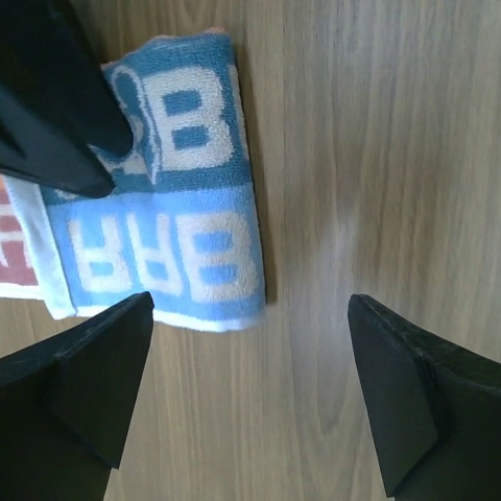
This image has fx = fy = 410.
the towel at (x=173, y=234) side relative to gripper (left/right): left
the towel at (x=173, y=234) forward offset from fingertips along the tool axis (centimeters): 4
